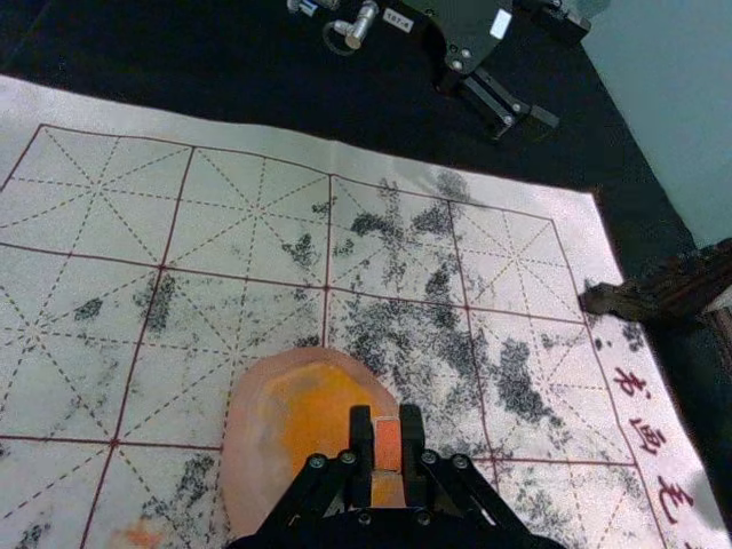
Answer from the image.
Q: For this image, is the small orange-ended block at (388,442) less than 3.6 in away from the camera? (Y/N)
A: N
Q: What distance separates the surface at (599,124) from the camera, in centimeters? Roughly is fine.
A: Approximately 50 cm.
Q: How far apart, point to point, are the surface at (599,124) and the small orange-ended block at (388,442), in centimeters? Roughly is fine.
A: I'd say 49 cm.
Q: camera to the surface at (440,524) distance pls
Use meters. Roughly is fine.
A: It's about 0.10 m away.
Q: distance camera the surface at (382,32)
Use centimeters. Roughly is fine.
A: Depth: 48 cm.
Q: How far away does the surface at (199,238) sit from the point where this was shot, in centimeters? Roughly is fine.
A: Around 28 cm.
